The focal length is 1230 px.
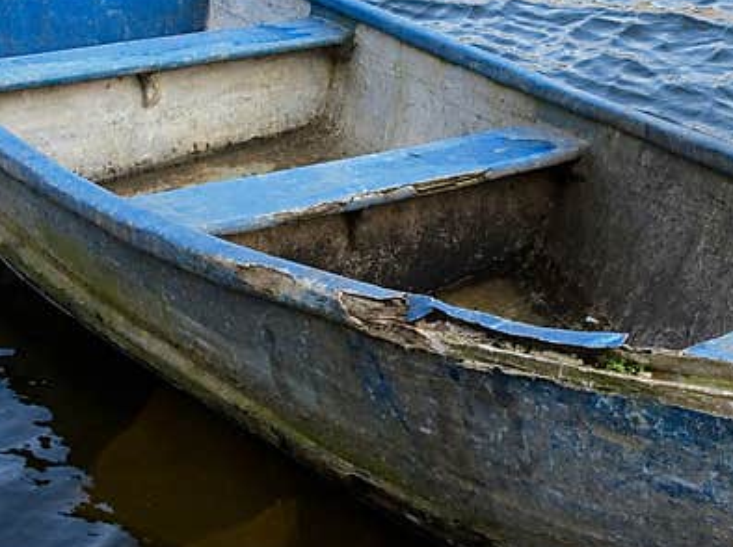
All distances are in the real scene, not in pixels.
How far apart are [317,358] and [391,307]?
58 centimetres

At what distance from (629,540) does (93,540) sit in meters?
2.31

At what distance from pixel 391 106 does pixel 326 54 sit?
662mm

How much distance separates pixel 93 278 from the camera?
5.66m

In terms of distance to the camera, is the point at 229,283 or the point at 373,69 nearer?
the point at 229,283

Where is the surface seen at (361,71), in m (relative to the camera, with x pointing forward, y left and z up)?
(7.16, 0.02, 1.16)

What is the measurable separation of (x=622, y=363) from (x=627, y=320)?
1.96m

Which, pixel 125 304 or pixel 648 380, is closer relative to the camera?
pixel 648 380

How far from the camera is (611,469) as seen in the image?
354 cm

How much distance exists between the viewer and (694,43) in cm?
956

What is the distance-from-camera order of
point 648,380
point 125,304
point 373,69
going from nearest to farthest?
point 648,380 → point 125,304 → point 373,69

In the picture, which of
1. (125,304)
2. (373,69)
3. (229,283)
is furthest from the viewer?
(373,69)

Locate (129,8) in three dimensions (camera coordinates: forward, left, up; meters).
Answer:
(8.44, 1.57, 1.77)

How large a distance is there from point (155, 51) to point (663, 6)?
5.05 meters

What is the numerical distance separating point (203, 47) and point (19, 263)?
1.58 meters

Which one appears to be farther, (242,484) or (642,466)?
(242,484)

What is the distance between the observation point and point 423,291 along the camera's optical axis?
19.0 feet

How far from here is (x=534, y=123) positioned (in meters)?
5.75

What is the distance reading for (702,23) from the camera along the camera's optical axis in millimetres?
9886

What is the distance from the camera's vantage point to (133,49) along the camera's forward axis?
7.11 metres

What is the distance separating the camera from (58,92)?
6907mm

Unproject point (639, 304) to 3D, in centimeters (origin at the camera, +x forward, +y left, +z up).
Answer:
(527, -118, -13)

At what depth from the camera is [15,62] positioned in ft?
22.4
